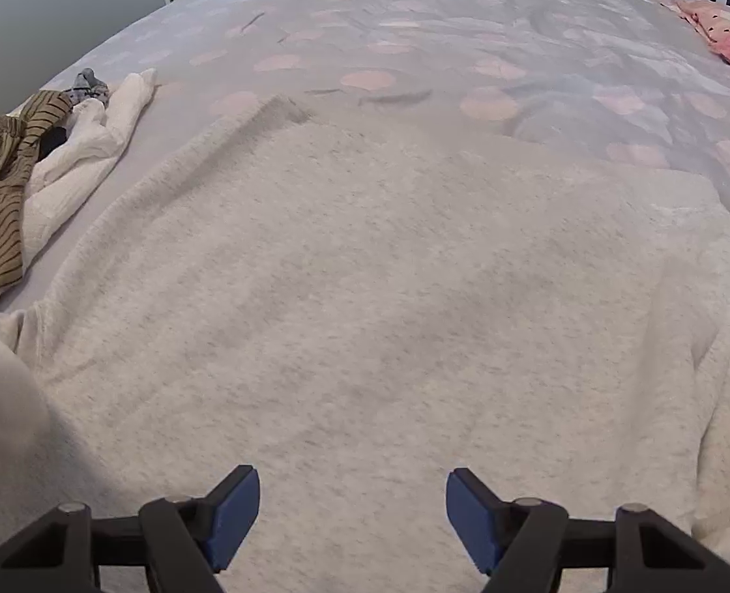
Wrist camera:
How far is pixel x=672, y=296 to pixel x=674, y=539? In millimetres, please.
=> 282 millimetres.
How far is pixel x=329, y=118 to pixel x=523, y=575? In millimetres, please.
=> 491 millimetres.
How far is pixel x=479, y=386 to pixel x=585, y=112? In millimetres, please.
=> 408 millimetres.
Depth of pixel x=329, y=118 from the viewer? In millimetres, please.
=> 493 millimetres.
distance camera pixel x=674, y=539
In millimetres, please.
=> 68 millimetres.
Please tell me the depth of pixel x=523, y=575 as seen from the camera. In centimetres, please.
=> 6.3 centimetres.
